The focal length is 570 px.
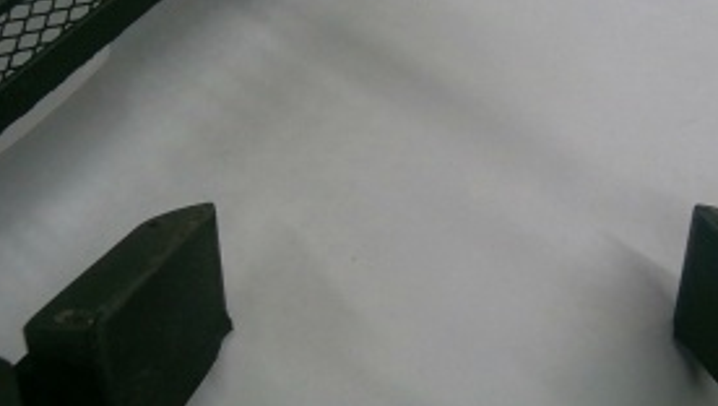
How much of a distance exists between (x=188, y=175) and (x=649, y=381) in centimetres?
9.6

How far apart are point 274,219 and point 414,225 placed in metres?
0.03

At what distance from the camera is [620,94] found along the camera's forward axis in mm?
122

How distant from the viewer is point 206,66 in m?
0.13

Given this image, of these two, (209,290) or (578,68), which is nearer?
(209,290)

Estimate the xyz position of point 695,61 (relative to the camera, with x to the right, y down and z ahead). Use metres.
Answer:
(0.078, -0.033, 0.124)

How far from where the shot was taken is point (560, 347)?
0.10 m

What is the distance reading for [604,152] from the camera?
0.378 feet

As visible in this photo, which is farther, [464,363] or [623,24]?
[623,24]

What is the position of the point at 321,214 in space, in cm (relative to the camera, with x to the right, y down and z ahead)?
(-0.7, 0.2, 11.4)

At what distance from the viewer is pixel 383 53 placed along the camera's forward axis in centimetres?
13.2

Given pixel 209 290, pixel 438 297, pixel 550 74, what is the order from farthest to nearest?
pixel 550 74 > pixel 438 297 > pixel 209 290

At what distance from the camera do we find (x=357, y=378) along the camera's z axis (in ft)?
0.32

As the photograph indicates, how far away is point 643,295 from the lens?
10.1cm

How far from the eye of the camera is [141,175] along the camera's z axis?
12.1 cm

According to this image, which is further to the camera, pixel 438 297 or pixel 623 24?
pixel 623 24

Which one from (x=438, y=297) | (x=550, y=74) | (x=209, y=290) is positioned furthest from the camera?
(x=550, y=74)

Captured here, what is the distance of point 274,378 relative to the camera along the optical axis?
10.0cm

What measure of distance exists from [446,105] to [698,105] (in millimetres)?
56

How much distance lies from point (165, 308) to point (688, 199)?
98 mm

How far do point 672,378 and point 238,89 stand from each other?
0.345 ft

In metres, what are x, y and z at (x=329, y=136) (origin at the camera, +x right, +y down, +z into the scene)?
(-0.006, -0.014, 0.122)
